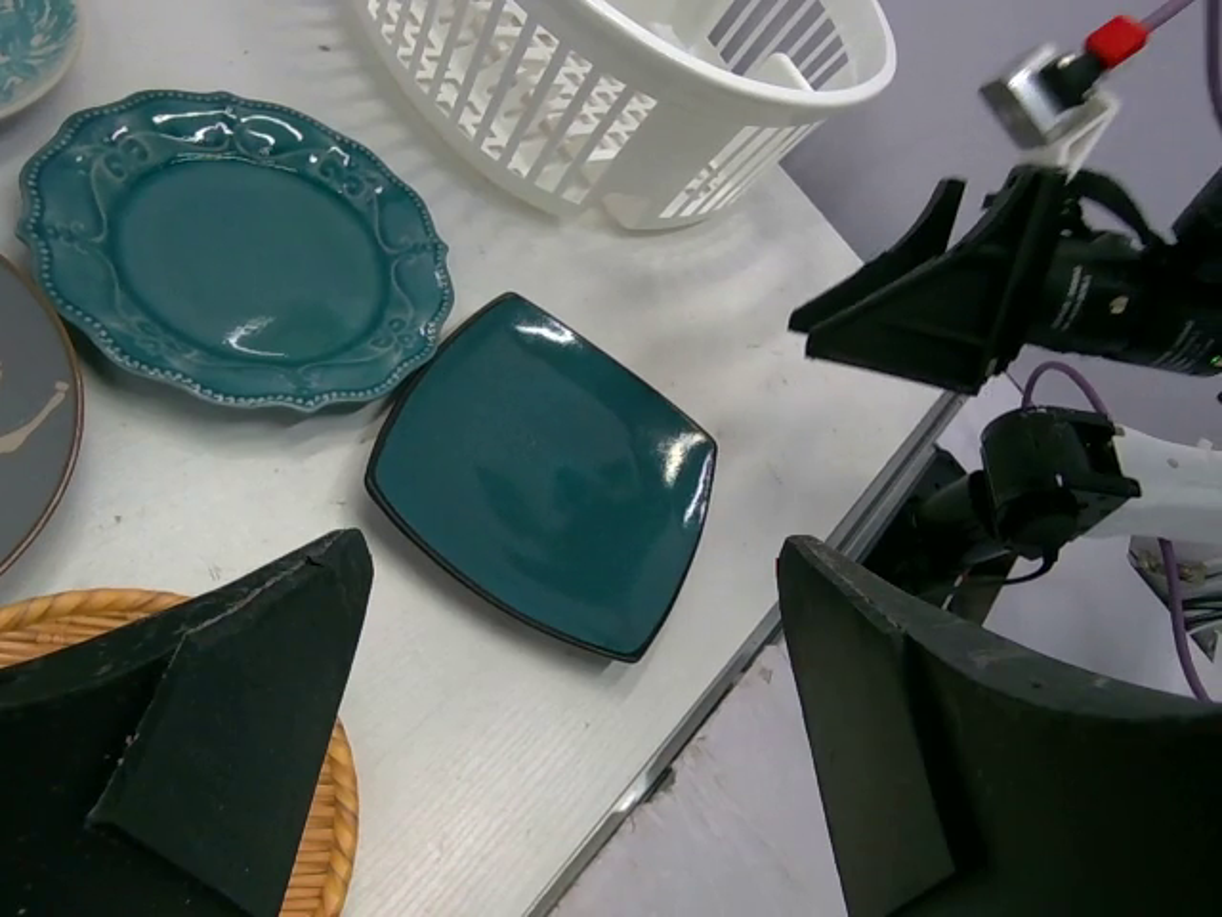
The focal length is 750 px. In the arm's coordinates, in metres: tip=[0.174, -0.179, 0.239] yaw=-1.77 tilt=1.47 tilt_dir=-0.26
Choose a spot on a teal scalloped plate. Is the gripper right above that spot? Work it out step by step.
Teal scalloped plate: at (226, 243)
Where the gripper would land: (322, 754)
Offset right in the picture ≈ -0.101 m
Offset up in the picture ≈ 0.245 m
Picture right, in the arm's axes = (cos(yaw), sin(yaw)) = (cos(-1.77), sin(-1.77)) = (-0.198, -0.980)
Picture up, in the arm's axes = (-sin(yaw), cos(yaw)) = (0.980, -0.198)
Move = offset right × picture right + offset up × picture up = -0.101 × (-0.198, -0.980) + 0.245 × (0.980, -0.198) = (0.260, 0.050) m
Target = tip + move = (0.174, -0.179) + (0.260, 0.050) = (0.434, -0.129) m
Length of the move = √(0.260² + 0.050²) = 0.265 m
Lined up (within 0.02 m)? 0.265 ≥ 0.02, so no
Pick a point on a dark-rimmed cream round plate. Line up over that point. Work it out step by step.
Dark-rimmed cream round plate: at (41, 377)
Where the gripper would land: (322, 754)
Offset right in the picture ≈ -0.147 m
Offset up in the picture ≈ 0.133 m
Picture right, in the arm's axes = (cos(yaw), sin(yaw)) = (cos(-1.77), sin(-1.77)) = (-0.198, -0.980)
Picture up, in the arm's axes = (-sin(yaw), cos(yaw)) = (0.980, -0.198)
Move = offset right × picture right + offset up × picture up = -0.147 × (-0.198, -0.980) + 0.133 × (0.980, -0.198) = (0.159, 0.118) m
Target = tip + move = (0.174, -0.179) + (0.159, 0.118) = (0.333, -0.061) m
Length of the move = √(0.159² + 0.118²) = 0.198 m
Lined up before moving (within 0.02 m)? 0.198 ≥ 0.02, so no
